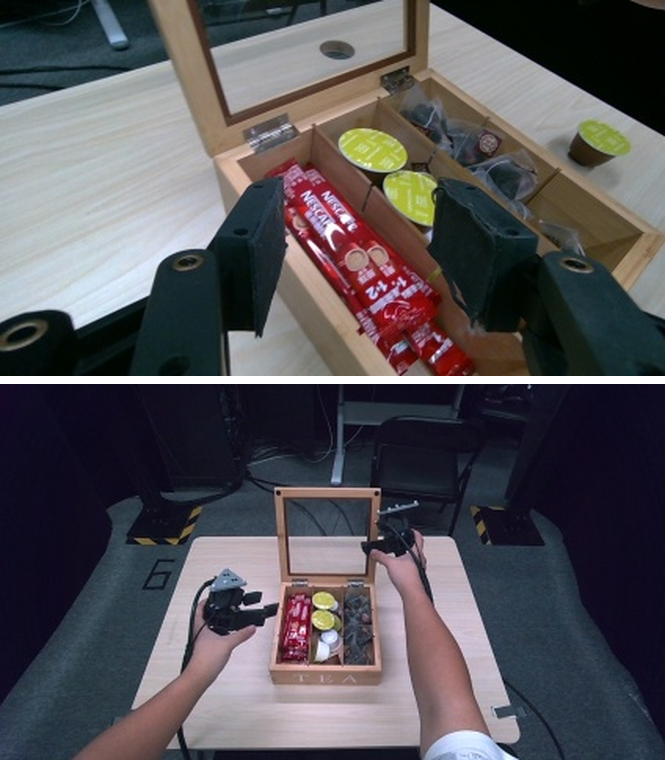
Q: depth from camera for the red sticks at x=361, y=267
Roughly is fine. Use a full sentence.
A: Looking through the camera, the red sticks at x=361, y=267 is about 216 millimeters away.
Q: distance from camera to the spot at x=349, y=148? Roughly is fine. Use a full sentence.
A: Relative to the camera, the spot at x=349, y=148 sits at a depth of 254 millimeters.
Q: Measured from the camera, is the spot at x=389, y=217 farther than the spot at x=214, y=204?
A: No.
Q: Where along the depth axis is the spot at x=14, y=124, counting from the camera? Roughly is fine. Use a full sentence.
A: The spot at x=14, y=124 has a depth from the camera of 331 millimeters.
Q: How far does the camera sit from the spot at x=350, y=187? Roughly is fine. Use a full sentence.
A: The z-distance from the camera to the spot at x=350, y=187 is 257 millimeters.
Q: Figure out whether the spot at x=298, y=210 or the spot at x=66, y=26 is nearer the camera. Use a full sentence.
A: Out of the spot at x=66, y=26 and the spot at x=298, y=210, closest to the camera is the spot at x=298, y=210.
